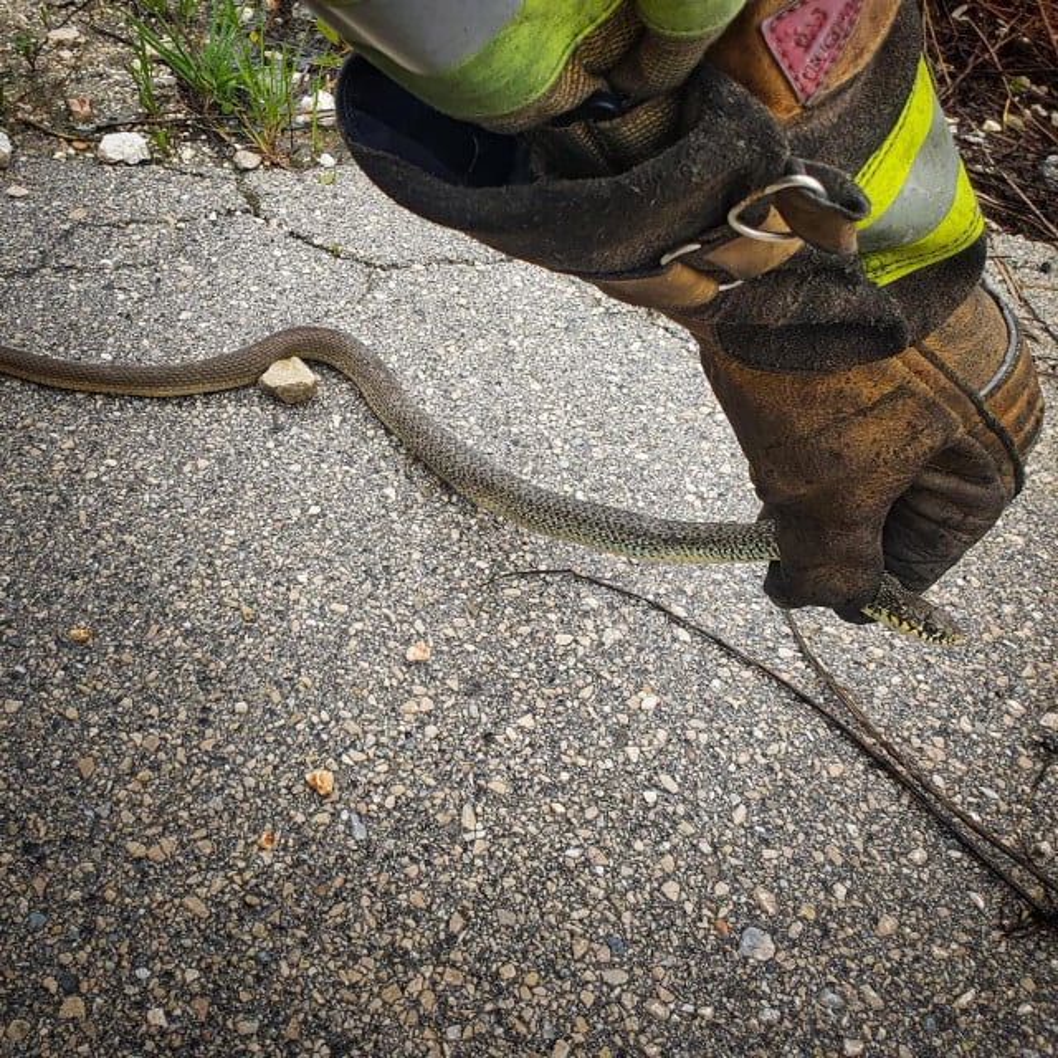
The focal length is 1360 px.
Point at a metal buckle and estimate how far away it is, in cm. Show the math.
Pixel: (764, 194)
Edges: (736, 230), (815, 179)
Apparent span = sqrt((815 - 736)^2 + (230 - 179)^2) = 94 px
Actual span: about 3.8 cm
Distance = focal length * actual span / apparent span = 1360 * 3.8 / 94 = 55.0 cm
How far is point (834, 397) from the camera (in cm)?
70.3
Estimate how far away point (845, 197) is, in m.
0.56
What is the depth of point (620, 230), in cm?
56.8
